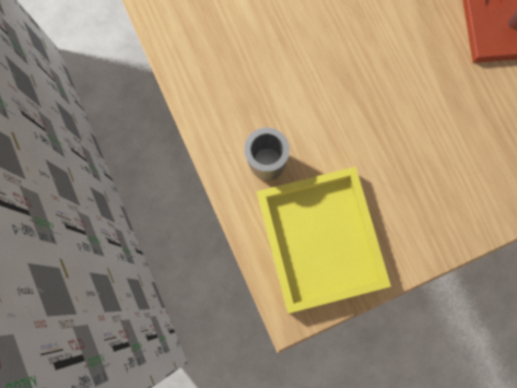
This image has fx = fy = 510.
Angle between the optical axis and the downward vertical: 12°
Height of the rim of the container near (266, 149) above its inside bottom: 0.03 m
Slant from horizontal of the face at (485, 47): 0°
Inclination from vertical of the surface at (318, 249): 90°
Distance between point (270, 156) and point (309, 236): 0.07 m
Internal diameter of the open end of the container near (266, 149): 0.02 m
